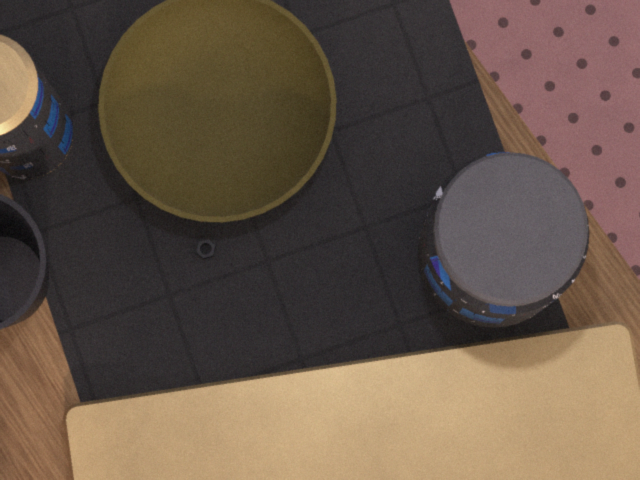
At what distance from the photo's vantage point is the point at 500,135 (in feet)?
3.33

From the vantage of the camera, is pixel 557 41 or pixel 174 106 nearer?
pixel 174 106

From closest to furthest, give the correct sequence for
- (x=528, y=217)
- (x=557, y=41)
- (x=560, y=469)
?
(x=528, y=217) → (x=560, y=469) → (x=557, y=41)

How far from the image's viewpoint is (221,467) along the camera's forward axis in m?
0.98

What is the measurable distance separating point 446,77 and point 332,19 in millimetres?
73

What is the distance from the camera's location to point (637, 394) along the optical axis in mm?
983

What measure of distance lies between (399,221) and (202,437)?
16.3 cm

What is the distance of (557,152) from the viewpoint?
74.28 inches

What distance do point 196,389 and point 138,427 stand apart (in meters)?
0.04

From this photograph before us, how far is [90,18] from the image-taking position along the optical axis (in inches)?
40.29

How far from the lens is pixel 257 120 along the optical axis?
39.82 inches

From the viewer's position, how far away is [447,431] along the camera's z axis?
38.61 inches

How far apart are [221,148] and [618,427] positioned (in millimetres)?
269

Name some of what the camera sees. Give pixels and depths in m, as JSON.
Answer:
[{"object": "jar", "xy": [502, 239], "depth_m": 0.894}]

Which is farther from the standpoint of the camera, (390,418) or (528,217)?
(390,418)

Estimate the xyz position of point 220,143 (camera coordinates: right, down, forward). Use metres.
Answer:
(-0.056, -0.054, 1.010)

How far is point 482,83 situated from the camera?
101.8 cm

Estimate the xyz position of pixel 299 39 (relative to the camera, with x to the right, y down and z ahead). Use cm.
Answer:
(-1.1, -11.1, 99.5)
